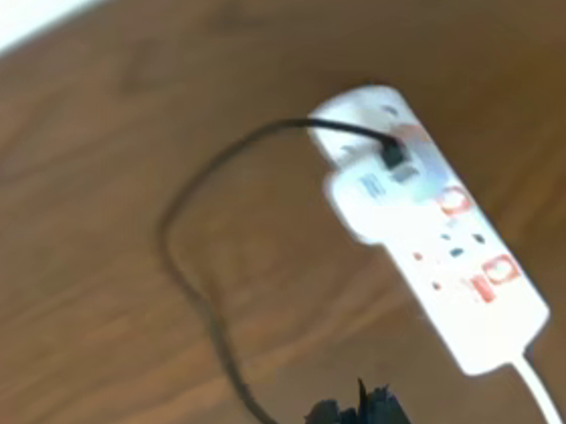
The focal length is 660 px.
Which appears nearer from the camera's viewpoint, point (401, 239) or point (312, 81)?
point (401, 239)

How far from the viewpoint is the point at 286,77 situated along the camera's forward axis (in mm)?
507

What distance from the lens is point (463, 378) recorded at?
41.0 cm

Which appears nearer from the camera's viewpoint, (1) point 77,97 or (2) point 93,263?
(2) point 93,263

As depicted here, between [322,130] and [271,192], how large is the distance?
2.37 inches

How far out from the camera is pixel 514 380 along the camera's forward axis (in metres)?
0.403

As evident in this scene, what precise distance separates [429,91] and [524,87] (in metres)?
0.068

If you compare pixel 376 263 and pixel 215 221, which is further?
pixel 215 221

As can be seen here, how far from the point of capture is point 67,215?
510mm

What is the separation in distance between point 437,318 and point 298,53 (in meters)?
0.234

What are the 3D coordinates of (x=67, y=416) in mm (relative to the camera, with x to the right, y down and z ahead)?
(-146, 140, 460)

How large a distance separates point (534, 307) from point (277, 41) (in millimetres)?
280

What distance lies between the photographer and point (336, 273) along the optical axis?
45.0 cm

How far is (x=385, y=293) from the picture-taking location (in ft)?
1.437

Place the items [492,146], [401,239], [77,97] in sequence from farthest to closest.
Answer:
[77,97]
[492,146]
[401,239]

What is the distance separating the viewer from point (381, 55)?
1.626 feet

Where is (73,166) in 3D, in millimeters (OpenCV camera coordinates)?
(-161, -35, 522)

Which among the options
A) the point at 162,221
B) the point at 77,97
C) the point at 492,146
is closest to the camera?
the point at 492,146

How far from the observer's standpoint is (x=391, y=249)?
0.421 m

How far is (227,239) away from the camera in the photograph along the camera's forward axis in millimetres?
475

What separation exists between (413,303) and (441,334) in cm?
3.5

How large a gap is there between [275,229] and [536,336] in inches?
7.48

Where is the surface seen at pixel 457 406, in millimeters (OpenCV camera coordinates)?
(111, 123, 406)
